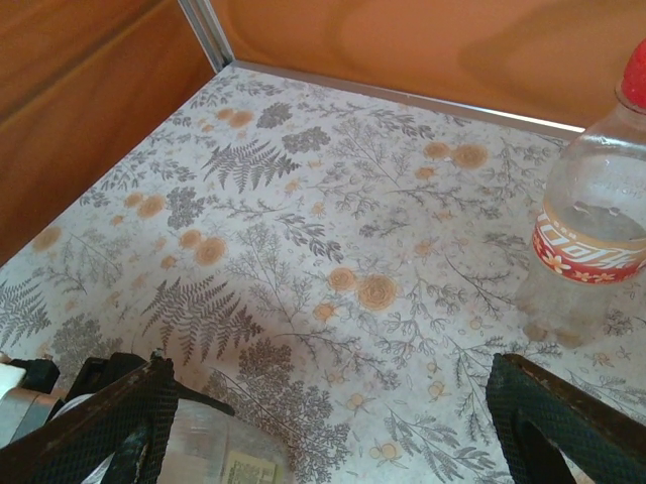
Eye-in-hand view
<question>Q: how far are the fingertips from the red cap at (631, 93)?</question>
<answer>Around 163 millimetres</answer>
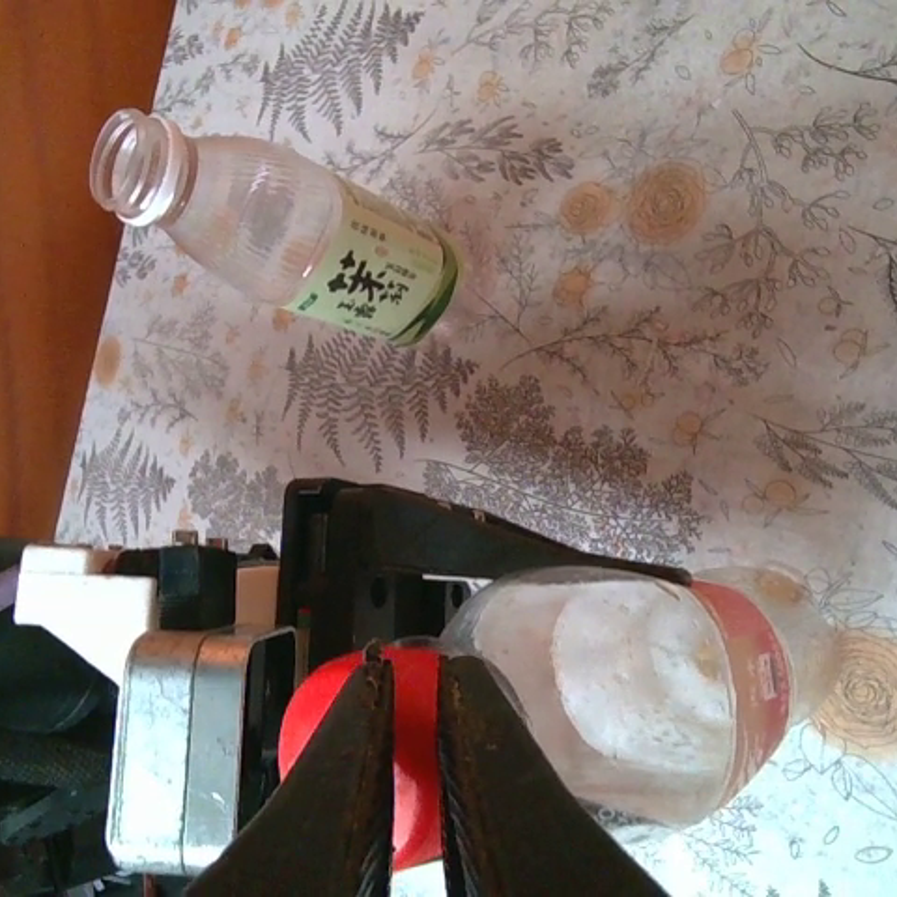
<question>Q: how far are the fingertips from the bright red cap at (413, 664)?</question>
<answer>Around 12 millimetres</answer>
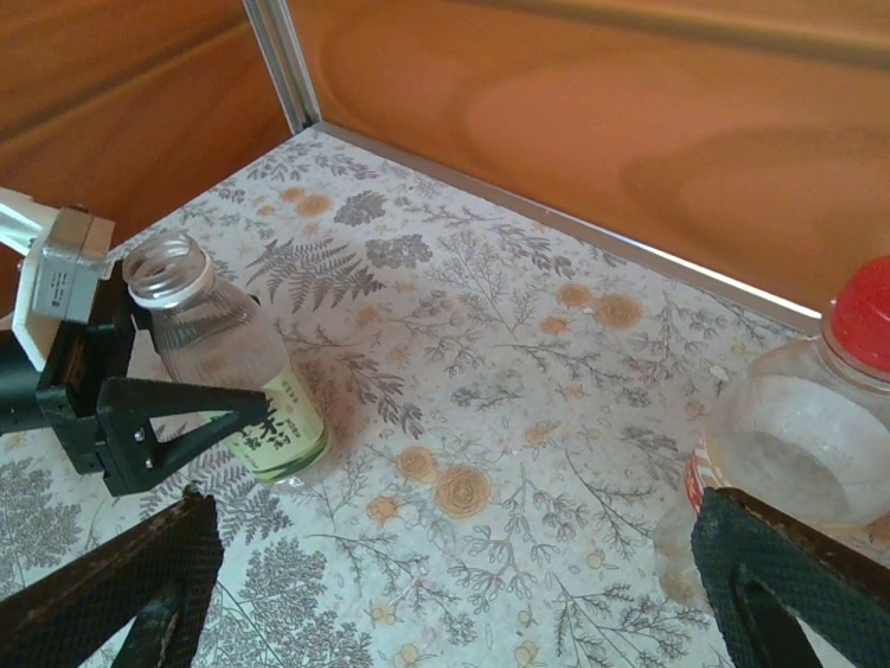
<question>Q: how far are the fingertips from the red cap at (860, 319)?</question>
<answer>Around 125 millimetres</answer>
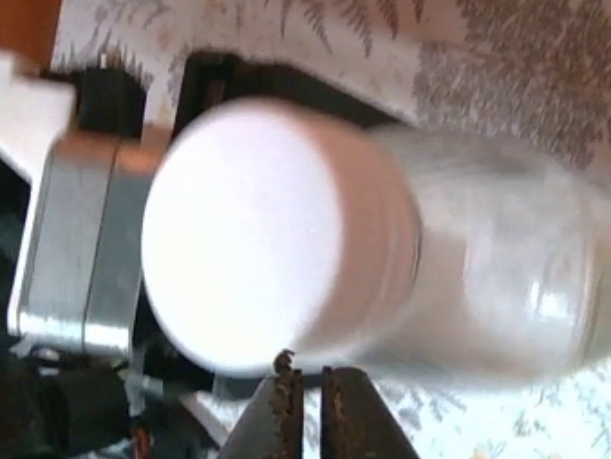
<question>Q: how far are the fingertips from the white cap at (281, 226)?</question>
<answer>Around 25 millimetres</answer>
